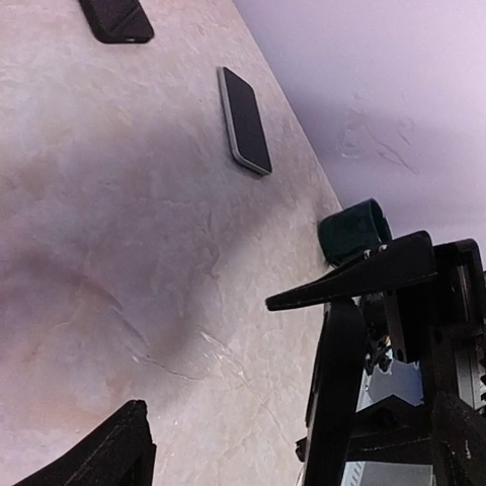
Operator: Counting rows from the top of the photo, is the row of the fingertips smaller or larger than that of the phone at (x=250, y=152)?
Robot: The row number is larger for the fingertips.
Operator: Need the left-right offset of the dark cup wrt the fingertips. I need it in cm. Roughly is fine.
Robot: Around 9 centimeters to the right.
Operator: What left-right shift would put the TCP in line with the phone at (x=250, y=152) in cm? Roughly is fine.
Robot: 4 centimeters to the left, more or less.
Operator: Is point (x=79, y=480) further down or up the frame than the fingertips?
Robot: Point (x=79, y=480) is further down in the frame.
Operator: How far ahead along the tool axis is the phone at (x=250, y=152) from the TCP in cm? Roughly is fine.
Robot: Around 35 centimeters forward.
